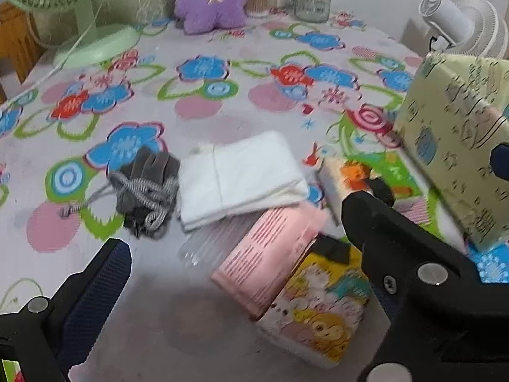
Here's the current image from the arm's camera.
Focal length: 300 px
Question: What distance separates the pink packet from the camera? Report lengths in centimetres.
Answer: 18.0

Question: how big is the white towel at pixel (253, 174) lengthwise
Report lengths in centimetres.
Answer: 8.5

